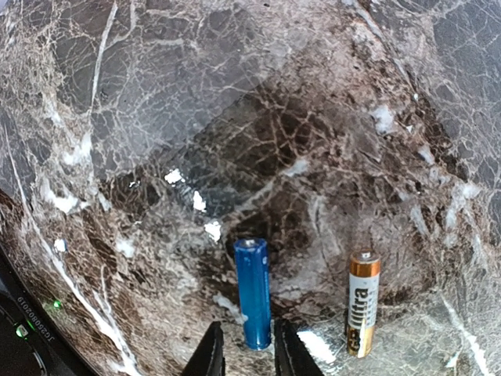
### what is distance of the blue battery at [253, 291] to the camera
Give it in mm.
around 82 mm

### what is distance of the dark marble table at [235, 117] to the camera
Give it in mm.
around 82 mm

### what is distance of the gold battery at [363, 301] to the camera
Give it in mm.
around 79 mm

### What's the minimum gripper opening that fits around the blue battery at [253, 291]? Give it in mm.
around 10 mm

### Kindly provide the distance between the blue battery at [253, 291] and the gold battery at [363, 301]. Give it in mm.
around 38 mm

